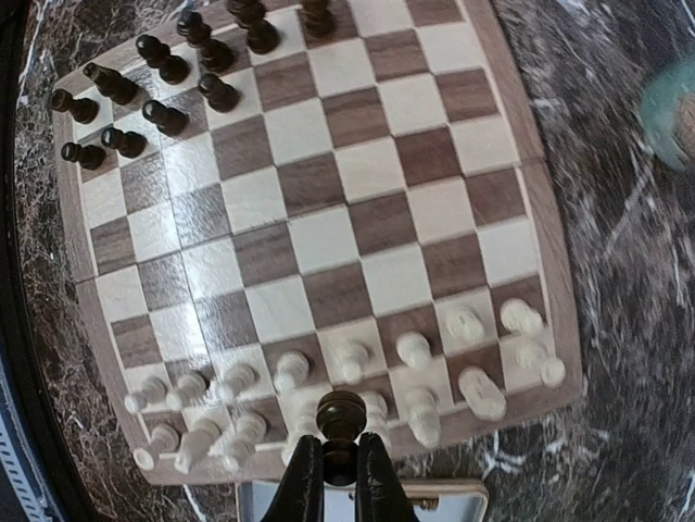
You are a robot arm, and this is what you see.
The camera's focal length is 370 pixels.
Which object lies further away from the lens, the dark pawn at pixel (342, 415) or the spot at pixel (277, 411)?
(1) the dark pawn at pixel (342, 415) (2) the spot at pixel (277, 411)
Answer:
2
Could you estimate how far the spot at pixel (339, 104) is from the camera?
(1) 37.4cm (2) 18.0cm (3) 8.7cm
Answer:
2
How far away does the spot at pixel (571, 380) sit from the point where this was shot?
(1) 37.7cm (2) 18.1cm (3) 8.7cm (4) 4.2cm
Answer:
2
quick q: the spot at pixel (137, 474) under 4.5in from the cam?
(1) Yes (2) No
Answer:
2
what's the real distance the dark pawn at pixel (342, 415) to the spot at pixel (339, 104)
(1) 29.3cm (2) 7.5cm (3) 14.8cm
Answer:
3
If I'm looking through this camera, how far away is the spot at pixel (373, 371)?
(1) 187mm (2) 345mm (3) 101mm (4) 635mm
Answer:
1
